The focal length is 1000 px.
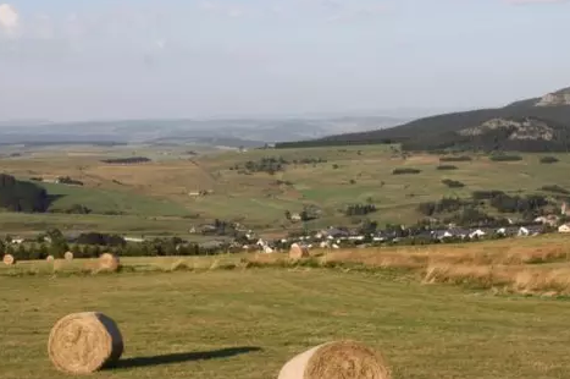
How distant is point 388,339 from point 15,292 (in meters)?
17.5

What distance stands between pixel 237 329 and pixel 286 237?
166 feet

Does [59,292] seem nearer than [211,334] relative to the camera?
No

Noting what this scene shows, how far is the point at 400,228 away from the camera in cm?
7884

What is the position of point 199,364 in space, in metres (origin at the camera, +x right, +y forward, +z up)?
(-1.57, 18.43, -3.23)

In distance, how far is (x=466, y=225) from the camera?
79.8 metres

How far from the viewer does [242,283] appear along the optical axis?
1470 inches

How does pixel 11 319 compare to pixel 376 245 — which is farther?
pixel 376 245

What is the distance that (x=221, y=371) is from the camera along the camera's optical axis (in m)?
17.5

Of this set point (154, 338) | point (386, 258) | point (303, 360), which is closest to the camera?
point (303, 360)

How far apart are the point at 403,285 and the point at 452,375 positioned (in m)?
19.5

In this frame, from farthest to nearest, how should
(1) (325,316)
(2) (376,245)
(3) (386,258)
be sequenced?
(2) (376,245), (3) (386,258), (1) (325,316)

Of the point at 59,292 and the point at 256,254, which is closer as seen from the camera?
the point at 59,292

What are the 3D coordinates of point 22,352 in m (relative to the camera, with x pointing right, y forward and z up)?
(-5.27, 20.03, -3.27)

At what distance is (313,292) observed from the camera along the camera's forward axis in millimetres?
33382

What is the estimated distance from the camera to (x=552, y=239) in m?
53.3

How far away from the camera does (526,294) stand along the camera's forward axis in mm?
31858

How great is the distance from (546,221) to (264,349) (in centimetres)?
6113

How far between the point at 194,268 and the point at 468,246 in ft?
49.8

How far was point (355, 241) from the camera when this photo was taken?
67.1 meters

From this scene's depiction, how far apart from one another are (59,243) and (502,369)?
43209mm

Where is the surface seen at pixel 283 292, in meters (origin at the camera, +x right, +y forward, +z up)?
(-0.04, 33.46, -3.44)

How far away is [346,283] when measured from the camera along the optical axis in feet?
121
